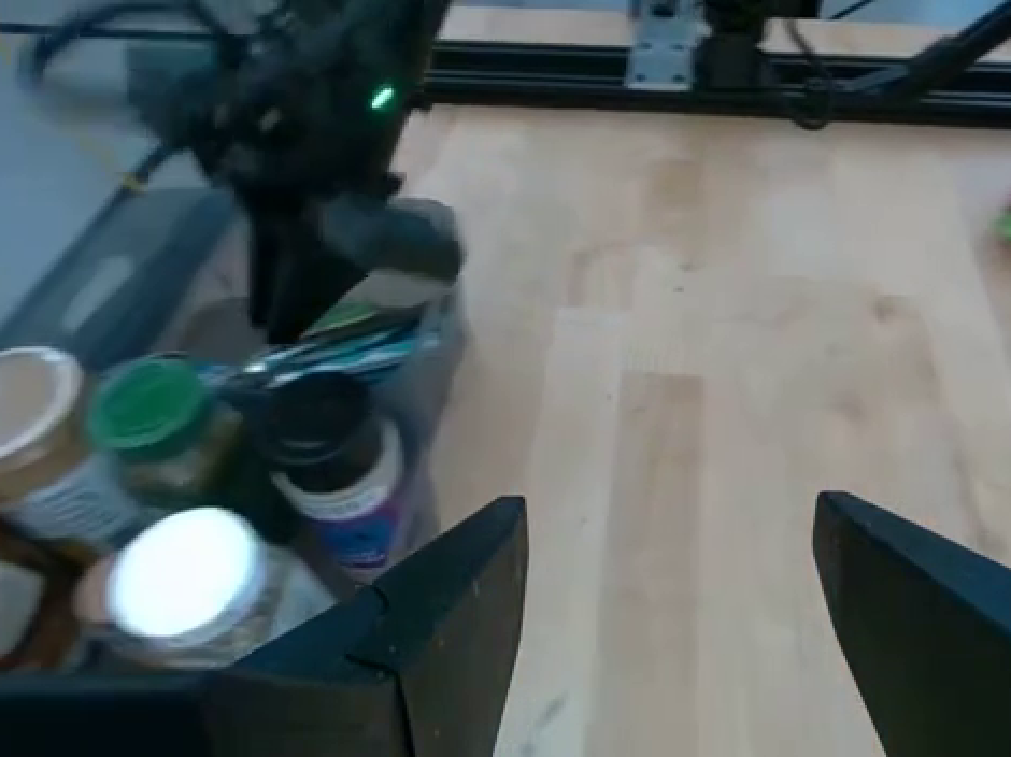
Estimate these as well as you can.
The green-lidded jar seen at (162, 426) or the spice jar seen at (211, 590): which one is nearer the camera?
Between the green-lidded jar seen at (162, 426) and the spice jar seen at (211, 590), the one more in the foreground is the spice jar.
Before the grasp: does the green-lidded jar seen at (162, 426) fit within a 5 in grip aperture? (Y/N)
Y
